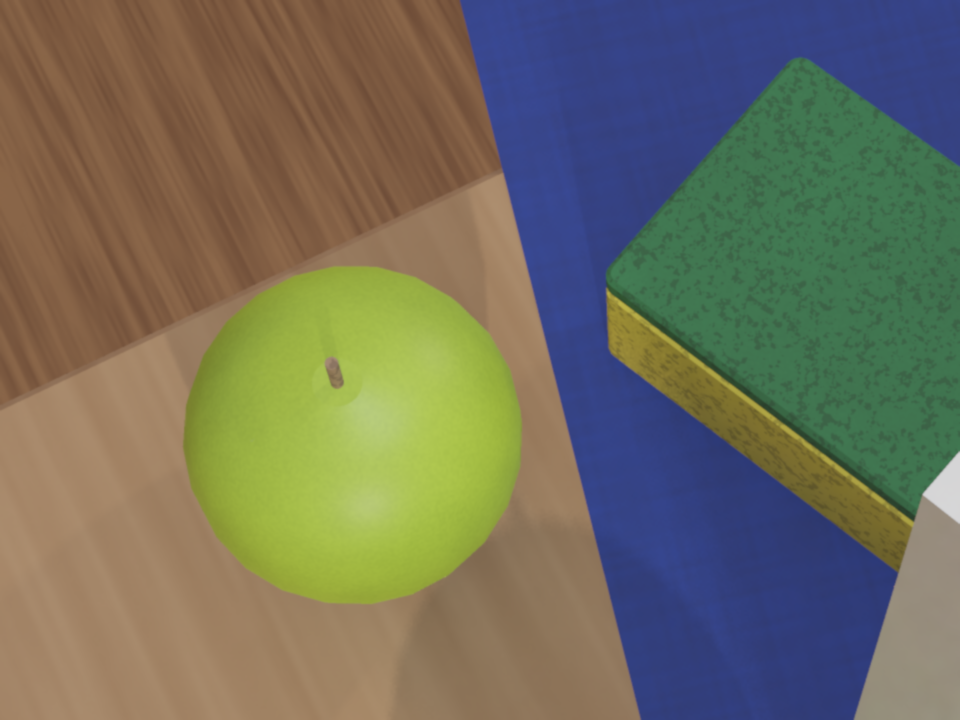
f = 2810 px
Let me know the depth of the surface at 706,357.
approx. 20.8 inches
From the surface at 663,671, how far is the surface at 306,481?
approx. 3.4 inches
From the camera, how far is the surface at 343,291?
approx. 20.6 inches
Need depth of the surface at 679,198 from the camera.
approx. 21.2 inches
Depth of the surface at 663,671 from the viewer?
approx. 21.6 inches
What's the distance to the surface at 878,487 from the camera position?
approx. 20.4 inches
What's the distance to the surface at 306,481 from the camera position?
approx. 20.0 inches
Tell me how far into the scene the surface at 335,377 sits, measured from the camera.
approx. 19.9 inches
